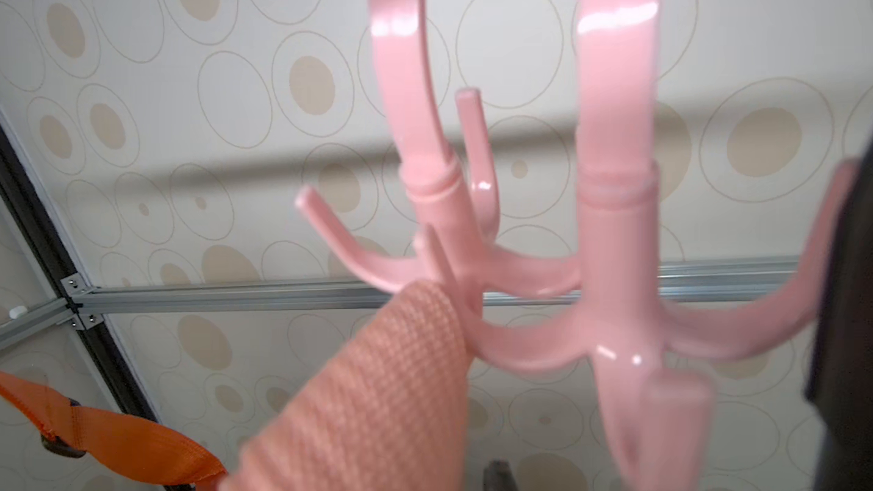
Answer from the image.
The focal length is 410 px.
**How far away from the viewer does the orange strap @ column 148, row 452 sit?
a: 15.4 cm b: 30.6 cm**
b

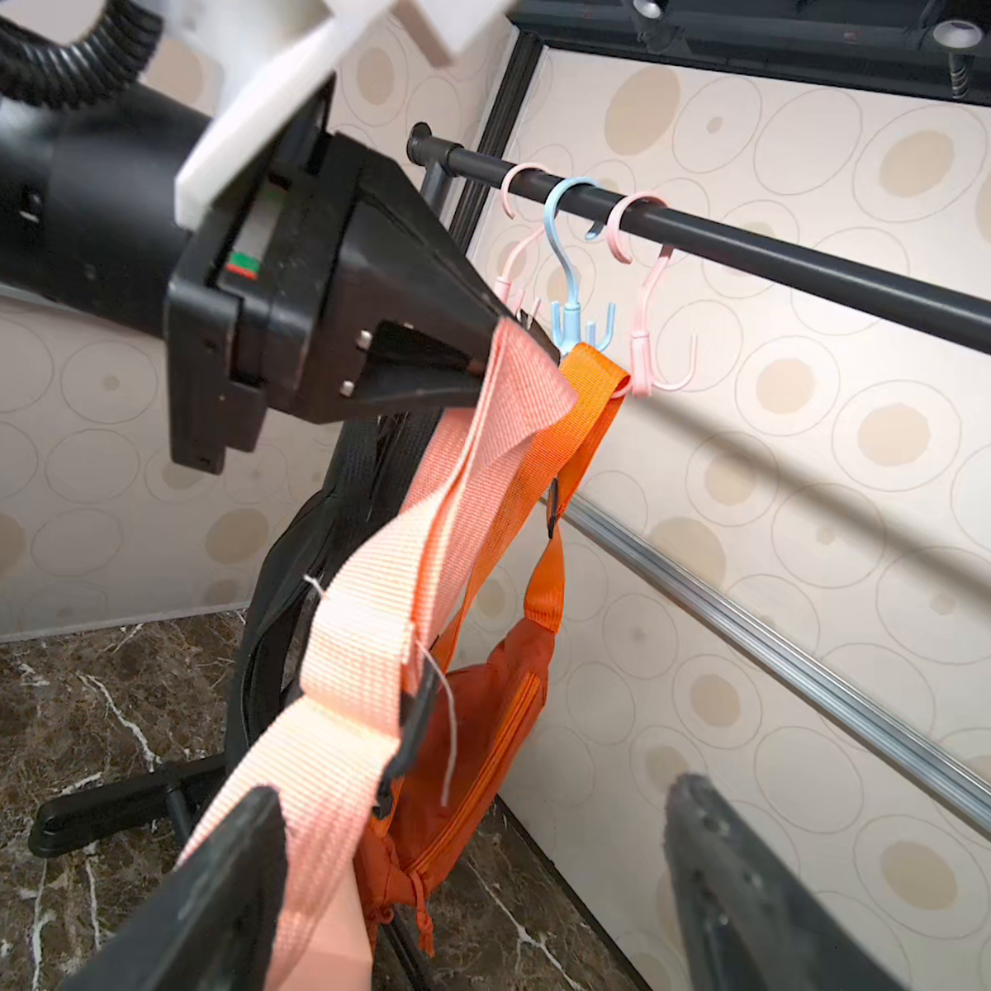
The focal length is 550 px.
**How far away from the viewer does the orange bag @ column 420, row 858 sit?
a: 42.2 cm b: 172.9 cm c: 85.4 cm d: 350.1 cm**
a

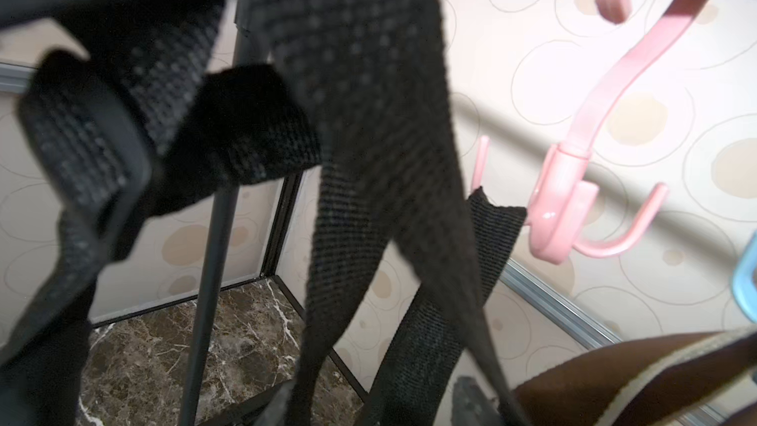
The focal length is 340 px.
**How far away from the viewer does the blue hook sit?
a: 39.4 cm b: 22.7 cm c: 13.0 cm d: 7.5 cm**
c

